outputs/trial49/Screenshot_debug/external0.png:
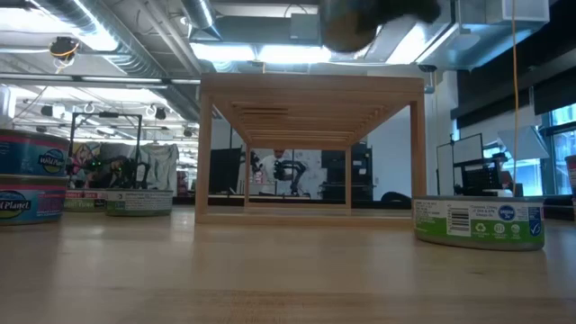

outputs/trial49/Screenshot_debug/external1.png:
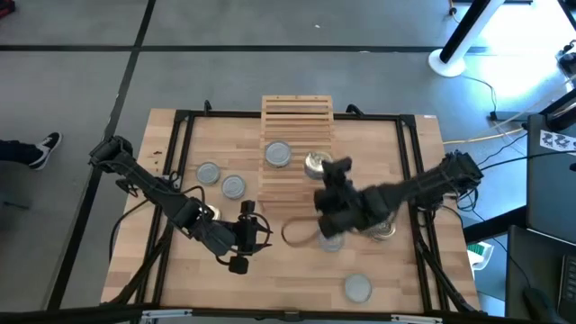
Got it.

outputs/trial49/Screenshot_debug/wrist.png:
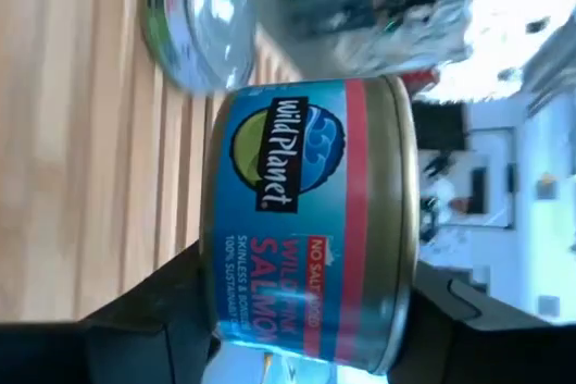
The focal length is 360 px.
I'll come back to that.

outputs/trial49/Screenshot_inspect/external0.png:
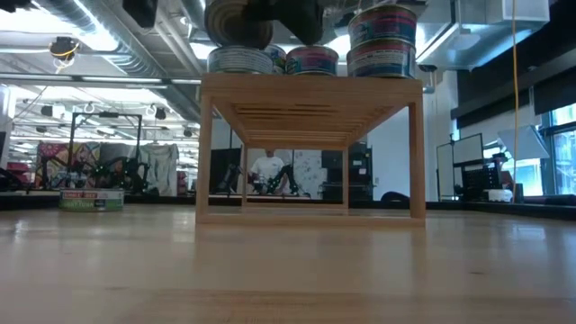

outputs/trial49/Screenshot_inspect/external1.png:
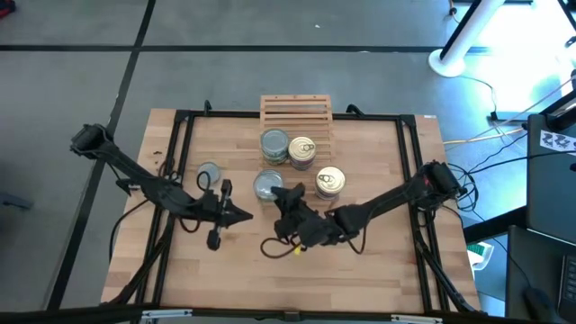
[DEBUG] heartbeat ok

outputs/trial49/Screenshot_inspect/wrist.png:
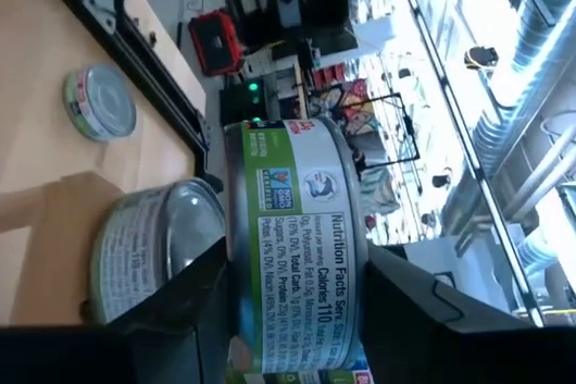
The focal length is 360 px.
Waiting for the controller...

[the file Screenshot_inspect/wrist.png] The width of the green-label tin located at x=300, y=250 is 3.2 centimeters.
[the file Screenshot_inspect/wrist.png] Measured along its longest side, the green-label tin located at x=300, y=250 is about 6.7 centimeters.
